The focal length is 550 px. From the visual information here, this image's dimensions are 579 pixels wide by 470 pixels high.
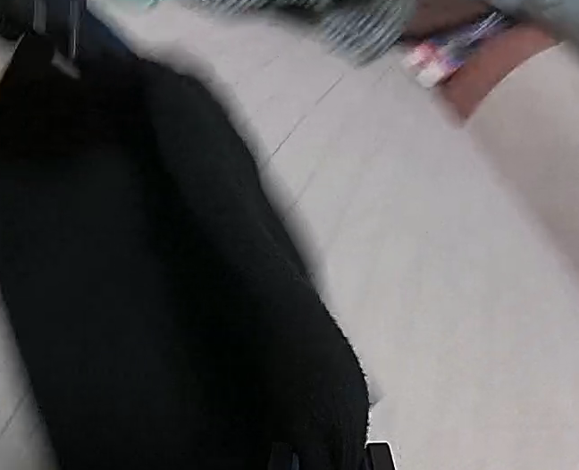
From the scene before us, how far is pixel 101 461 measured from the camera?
186 mm

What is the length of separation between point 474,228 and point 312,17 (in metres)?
0.334

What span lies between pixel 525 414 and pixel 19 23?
0.374 metres

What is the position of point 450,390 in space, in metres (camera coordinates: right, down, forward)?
(0.103, 0.098, 0.330)

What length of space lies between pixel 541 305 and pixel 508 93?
0.335 meters

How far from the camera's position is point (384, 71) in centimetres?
69.5

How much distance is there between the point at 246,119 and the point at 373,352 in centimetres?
22.3

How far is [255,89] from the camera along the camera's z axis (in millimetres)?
489

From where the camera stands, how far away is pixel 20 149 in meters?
0.268

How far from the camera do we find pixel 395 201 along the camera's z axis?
46.1cm

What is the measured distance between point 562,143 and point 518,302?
0.279 meters

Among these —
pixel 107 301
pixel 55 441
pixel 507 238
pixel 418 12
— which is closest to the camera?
pixel 55 441

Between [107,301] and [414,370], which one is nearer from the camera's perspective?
[107,301]

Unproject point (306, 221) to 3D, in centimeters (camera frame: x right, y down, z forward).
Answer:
(1.2, -1.0, 38.5)

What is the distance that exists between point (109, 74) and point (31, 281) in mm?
101

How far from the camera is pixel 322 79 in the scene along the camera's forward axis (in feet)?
1.891

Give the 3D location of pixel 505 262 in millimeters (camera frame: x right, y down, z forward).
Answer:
(198, 21, 480)

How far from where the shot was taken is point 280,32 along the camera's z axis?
0.618 m

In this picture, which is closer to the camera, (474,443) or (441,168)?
(474,443)

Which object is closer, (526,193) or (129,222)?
(129,222)

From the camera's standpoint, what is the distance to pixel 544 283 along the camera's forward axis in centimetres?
49.5

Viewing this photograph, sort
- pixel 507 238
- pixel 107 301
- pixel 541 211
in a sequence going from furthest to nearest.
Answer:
pixel 541 211
pixel 507 238
pixel 107 301

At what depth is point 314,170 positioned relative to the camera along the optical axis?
1.436 feet
